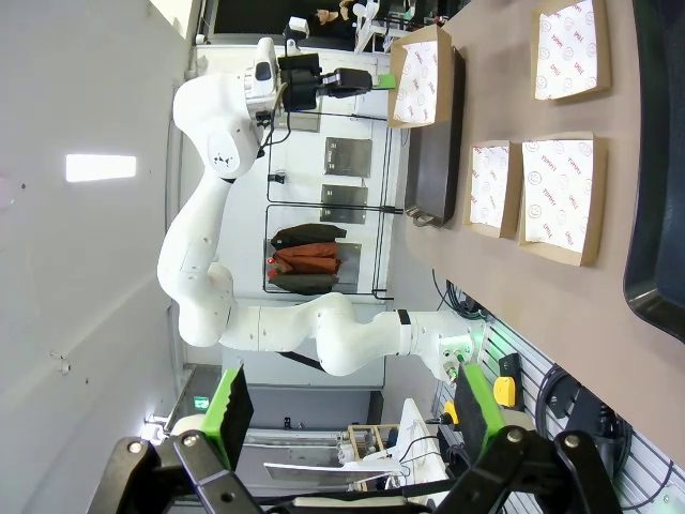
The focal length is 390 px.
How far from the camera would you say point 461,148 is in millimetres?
723

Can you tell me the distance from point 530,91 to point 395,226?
4.06 meters

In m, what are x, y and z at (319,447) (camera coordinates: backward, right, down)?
(-3.650, -0.250, 1.828)

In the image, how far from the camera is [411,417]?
3.877 feet

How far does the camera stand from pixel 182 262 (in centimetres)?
65.8

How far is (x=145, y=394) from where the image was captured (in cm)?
334.8

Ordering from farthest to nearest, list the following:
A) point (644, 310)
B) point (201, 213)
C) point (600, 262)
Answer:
point (201, 213)
point (600, 262)
point (644, 310)

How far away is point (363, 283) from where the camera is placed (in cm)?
460.4

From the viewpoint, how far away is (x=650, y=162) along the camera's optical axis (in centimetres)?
26.1

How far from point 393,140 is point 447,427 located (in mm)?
4023

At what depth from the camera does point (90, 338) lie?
7.699 feet

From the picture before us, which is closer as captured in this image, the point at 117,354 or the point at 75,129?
the point at 75,129

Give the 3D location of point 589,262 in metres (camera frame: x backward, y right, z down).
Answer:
(-0.377, 0.277, -0.005)

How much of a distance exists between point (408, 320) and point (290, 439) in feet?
11.95

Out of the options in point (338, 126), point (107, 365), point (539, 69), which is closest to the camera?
point (539, 69)

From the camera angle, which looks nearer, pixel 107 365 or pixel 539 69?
pixel 539 69

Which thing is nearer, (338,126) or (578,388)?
(578,388)

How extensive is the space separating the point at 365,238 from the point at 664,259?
431.1cm

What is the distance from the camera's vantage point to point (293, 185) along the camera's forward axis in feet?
14.47

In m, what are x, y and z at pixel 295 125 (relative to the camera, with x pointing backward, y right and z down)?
(-4.332, -0.566, -1.659)

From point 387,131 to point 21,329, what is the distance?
4.15 m

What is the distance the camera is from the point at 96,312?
246.7 cm

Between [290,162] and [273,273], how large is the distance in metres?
1.33
